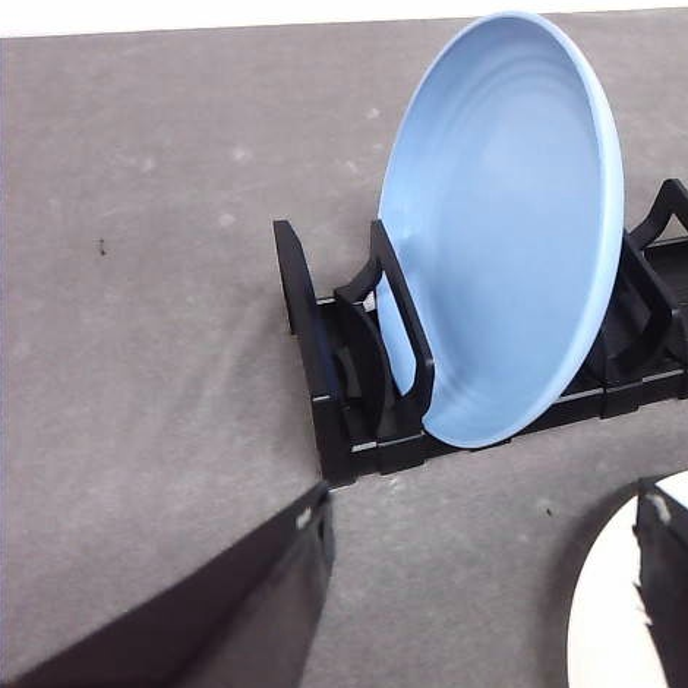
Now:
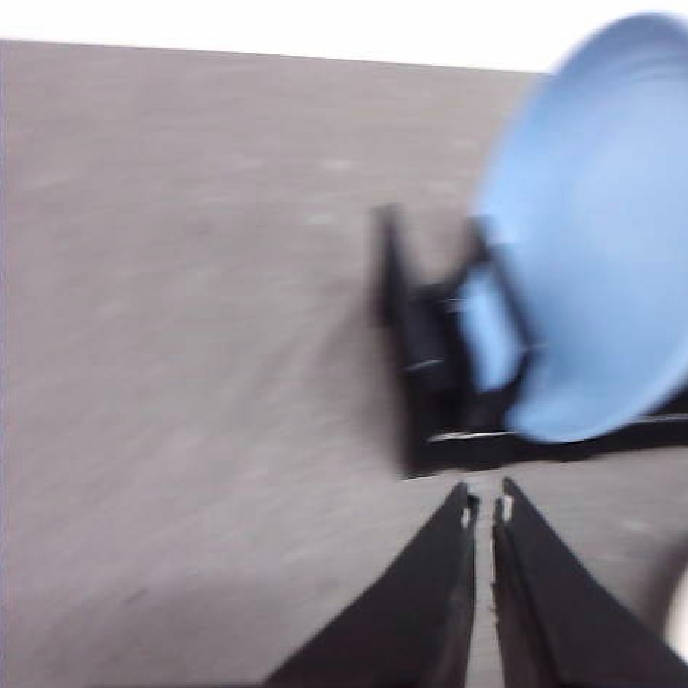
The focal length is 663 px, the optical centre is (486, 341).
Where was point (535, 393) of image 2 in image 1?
[441, 397]
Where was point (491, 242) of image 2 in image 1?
[383, 253]
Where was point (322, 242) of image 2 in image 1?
[231, 246]
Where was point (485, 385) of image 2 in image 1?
[397, 388]
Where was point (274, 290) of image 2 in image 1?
[185, 307]
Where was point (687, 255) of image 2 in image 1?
[562, 263]
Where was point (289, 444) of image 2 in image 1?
[214, 468]
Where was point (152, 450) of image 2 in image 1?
[82, 492]
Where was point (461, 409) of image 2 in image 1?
[379, 416]
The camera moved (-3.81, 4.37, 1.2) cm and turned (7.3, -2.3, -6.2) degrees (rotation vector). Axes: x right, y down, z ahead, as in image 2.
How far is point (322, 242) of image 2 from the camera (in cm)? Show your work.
Same point in image 1: (231, 246)
Lens distortion: small
Without the rotation = (231, 246) rotated by (-7.3, 2.3, 6.2) degrees = (271, 307)
Parallax in y = 307 - 242 = 65 px
Pixels from centre = 307 - 341 = -34 px
Depth = (focal length * move down - pixels from centre * move ahead) / parallax = (663 * 4.37 - (-34) * 1.2) / 65 = (2897.31 - (-40.8)) / 65 = 2938.11 / 65 = 45.2 cm
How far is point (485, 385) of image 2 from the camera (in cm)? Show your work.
Same point in image 1: (397, 388)
Lens distortion: small
Without the rotation = (397, 388) rotated by (-7.3, 2.3, 6.2) degrees = (414, 465)
Parallax in y = 465 - 385 = 80 px
Pixels from centre = 465 - 341 = 124 px
Depth = (focal length * move down - pixels from centre * move ahead) / parallax = (663 * 4.37 - 124 * 1.2) / 80 = (2897.31 - 148.8) / 80 = 2748.51 / 80 = 34.4 cm
